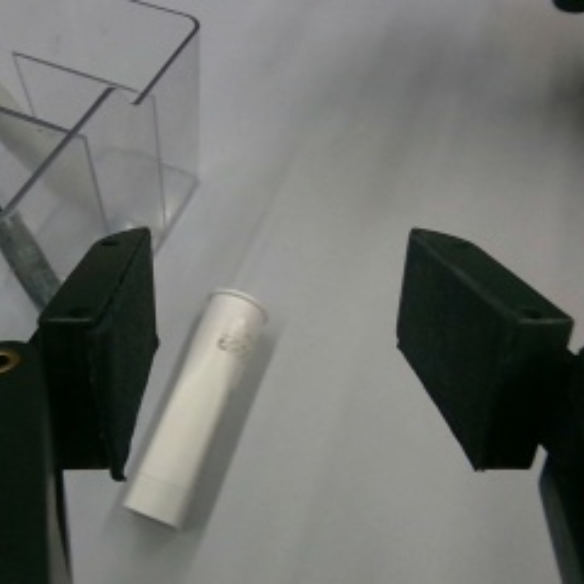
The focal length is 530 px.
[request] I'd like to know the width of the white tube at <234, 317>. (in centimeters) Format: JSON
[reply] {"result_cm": 1.9}
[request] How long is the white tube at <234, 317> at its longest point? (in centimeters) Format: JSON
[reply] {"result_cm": 8.7}
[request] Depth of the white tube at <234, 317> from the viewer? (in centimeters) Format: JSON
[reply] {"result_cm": 20.5}
